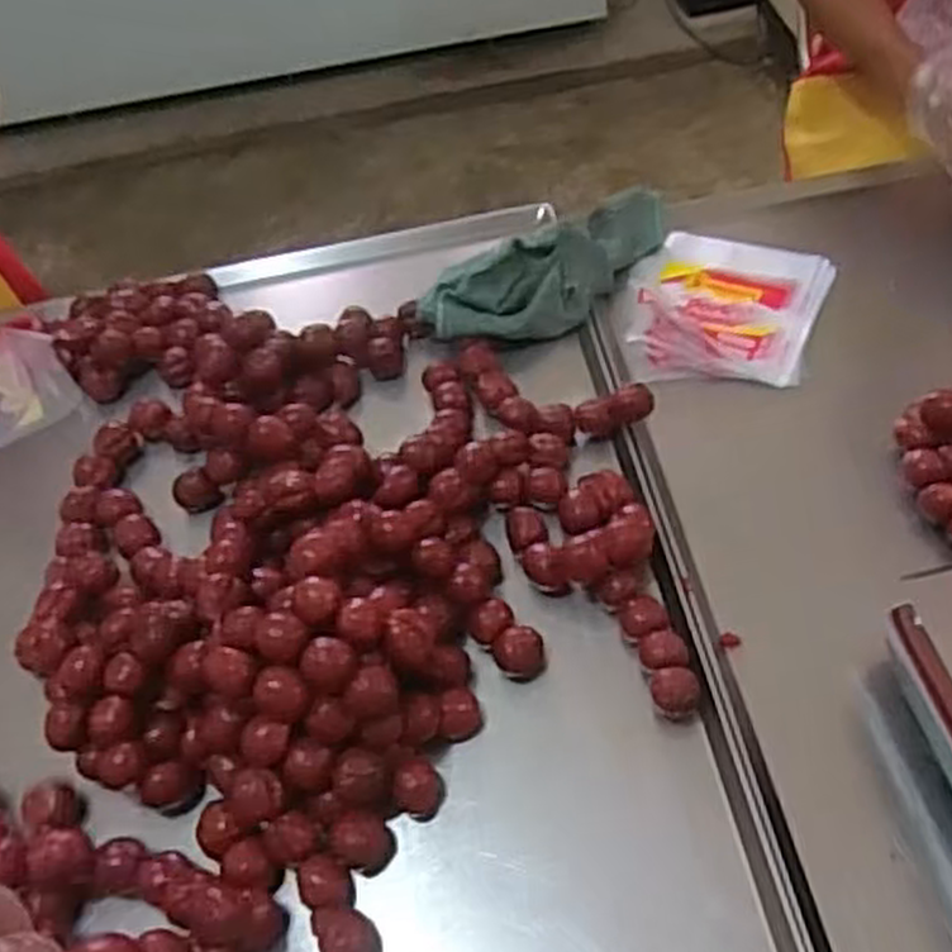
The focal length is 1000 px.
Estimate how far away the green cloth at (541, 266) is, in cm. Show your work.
Endpoints: (419, 325), (666, 226)
Physical size ≈ 26.2 cm
Size in the image = √((666 - 419)² + (325 - 226)²) = 266 px
Distance = focal length · physical size / size in the image = 1000 · 26.2 / 266 = 98.5 cm
